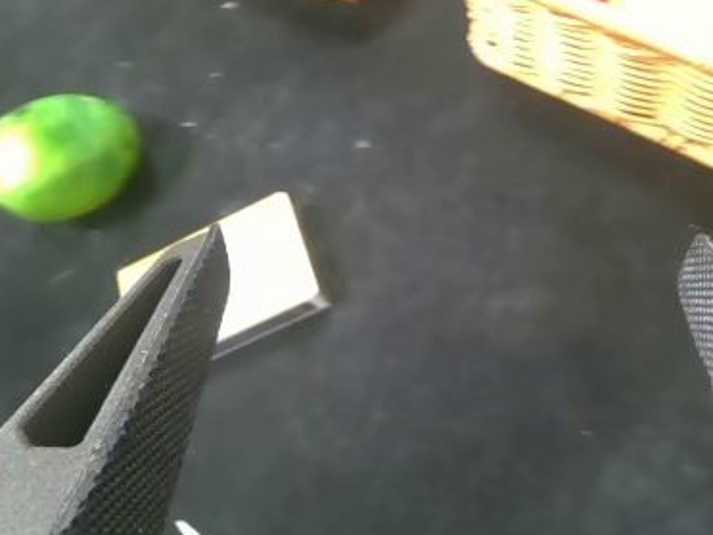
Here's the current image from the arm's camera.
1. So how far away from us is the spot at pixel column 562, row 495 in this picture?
23.8 cm
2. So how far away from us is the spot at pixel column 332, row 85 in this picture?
36.3 cm
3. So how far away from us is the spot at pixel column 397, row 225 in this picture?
31.2 cm
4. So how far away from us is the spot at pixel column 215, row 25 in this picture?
41.6 cm
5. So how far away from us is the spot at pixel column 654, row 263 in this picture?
26.1 cm
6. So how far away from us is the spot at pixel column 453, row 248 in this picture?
29.7 cm
